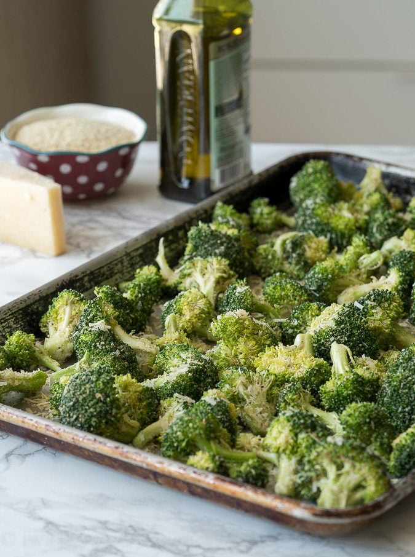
<question>how far away is pixel <8, 470> from the camera in this shot
Report lengths in cm. Digits only.</question>
<answer>68.6</answer>
<question>If I'm looking through this camera, how far away is the broccoli stem seen at <165, 265>, in cm? Digits only.</question>
<answer>86.0</answer>
<question>How far back from the lens is the bottle label, in cm? Digits only.</question>
<answer>98.2</answer>
<question>Not the pixel distance, the real one: how far is the bottle label seen at <230, 109> from the broccoli floret seen at <107, 404>, in cm? Digits only.</question>
<answer>38.4</answer>
<question>At what distance from the camera does the broccoli floret seen at <107, 404> appear, in cm? Digits only.</question>
<answer>67.1</answer>
<question>From the camera, how far is pixel <125, 226>, in cm? Digits only.</question>
<answer>99.9</answer>
